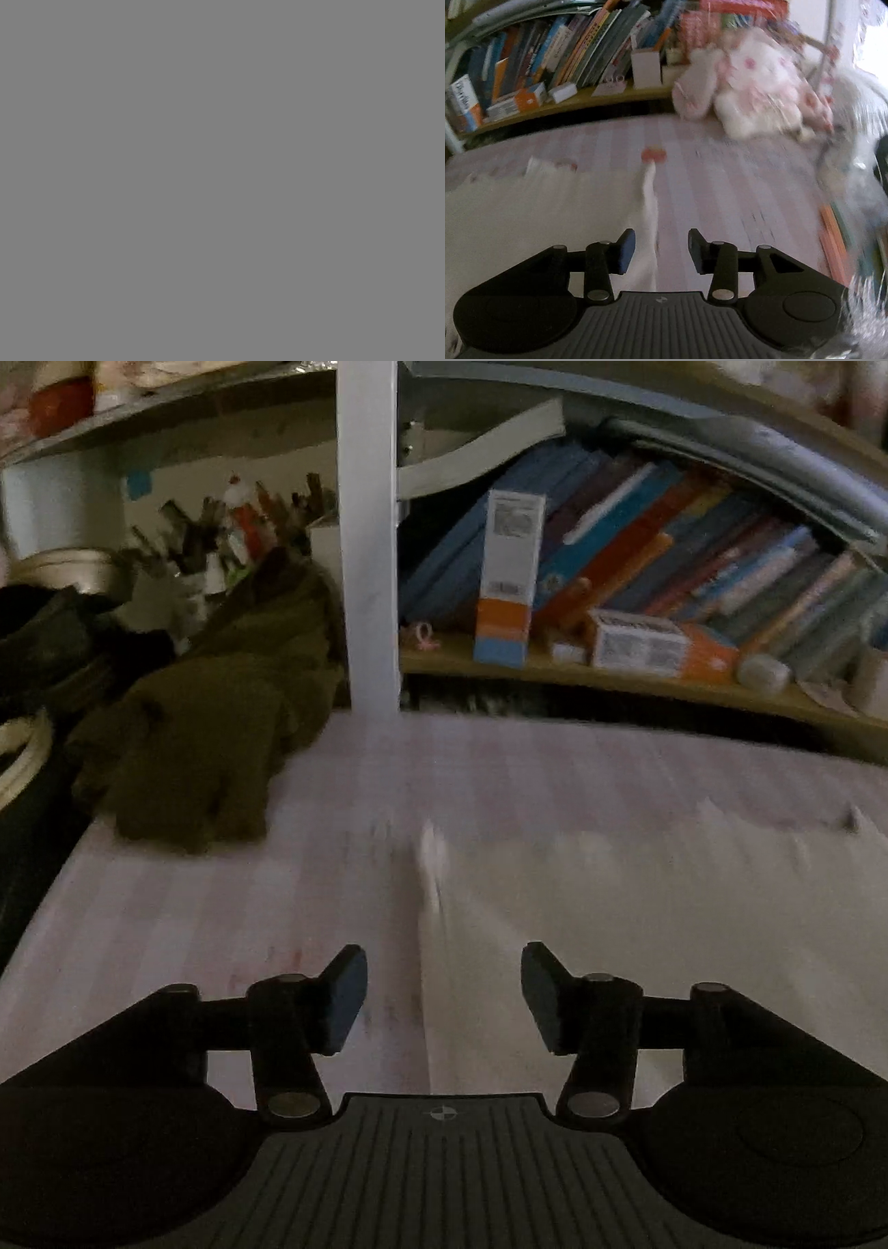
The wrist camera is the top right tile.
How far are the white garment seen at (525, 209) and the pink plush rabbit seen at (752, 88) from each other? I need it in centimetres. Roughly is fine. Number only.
37
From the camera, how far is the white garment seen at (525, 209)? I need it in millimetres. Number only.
245
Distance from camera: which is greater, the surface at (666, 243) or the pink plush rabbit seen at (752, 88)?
pink plush rabbit seen at (752, 88)
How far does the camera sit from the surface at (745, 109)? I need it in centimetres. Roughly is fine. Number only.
28
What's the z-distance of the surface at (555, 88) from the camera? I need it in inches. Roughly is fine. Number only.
14
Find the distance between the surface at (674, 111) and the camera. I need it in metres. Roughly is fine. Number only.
0.38
